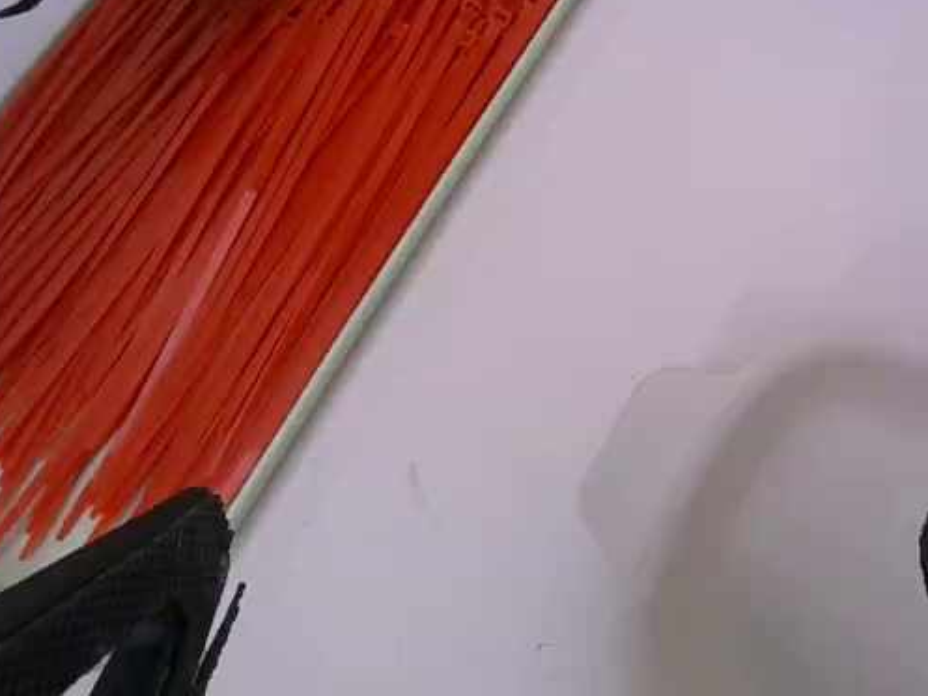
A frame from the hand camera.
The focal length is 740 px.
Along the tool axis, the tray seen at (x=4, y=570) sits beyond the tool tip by 13.5 centimetres.
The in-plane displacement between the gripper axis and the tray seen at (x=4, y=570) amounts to 22.9 centimetres left and 16.7 centimetres down.
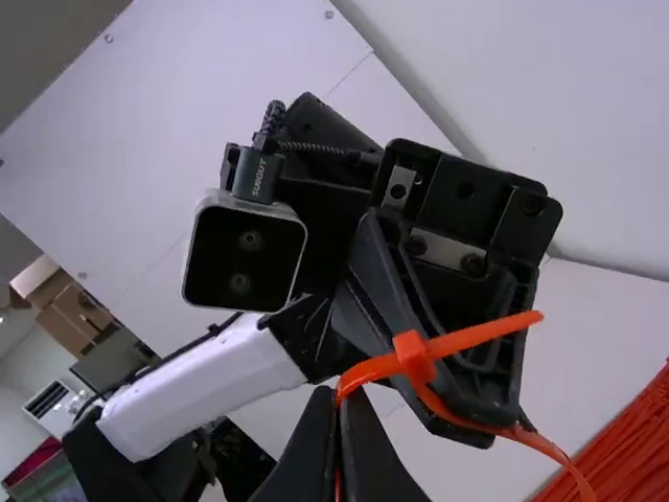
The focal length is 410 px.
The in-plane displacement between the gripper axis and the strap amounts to 1.6 centimetres right and 1.6 centimetres up.
